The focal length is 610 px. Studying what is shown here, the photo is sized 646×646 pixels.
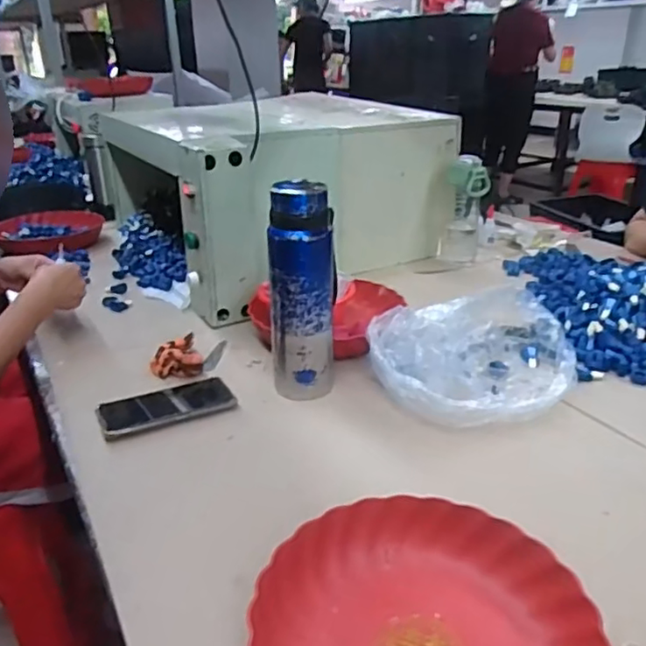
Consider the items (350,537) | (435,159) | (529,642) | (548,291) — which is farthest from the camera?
(435,159)

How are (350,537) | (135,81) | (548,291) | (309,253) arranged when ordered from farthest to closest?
(135,81), (548,291), (309,253), (350,537)

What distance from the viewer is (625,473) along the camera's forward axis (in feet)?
2.013

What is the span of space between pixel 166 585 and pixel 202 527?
0.082 meters

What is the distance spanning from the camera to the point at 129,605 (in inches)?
19.89

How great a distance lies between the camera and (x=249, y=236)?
966 millimetres

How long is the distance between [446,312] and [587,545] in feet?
1.104

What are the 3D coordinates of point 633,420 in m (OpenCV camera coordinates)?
(0.374, 0.118, 0.733)

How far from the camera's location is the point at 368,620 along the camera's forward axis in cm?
48.4

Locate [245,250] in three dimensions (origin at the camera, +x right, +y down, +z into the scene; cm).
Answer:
(-12.4, -11.5, 97.0)

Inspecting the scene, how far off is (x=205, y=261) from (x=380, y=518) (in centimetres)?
54.9

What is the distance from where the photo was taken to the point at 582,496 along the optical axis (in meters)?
0.614

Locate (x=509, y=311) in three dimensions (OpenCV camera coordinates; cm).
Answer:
(28.8, -1.8, 93.5)

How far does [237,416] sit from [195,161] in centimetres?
38.3

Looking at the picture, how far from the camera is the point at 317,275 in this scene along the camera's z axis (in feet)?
2.397

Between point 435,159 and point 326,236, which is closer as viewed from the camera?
point 326,236

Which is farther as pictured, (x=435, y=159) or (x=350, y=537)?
(x=435, y=159)

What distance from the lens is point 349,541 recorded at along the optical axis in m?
0.538

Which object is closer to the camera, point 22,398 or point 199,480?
point 199,480

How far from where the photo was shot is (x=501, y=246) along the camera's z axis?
1.365 meters

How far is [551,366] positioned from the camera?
84.7 centimetres

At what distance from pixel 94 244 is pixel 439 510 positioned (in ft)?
3.738

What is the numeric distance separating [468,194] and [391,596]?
0.870 meters
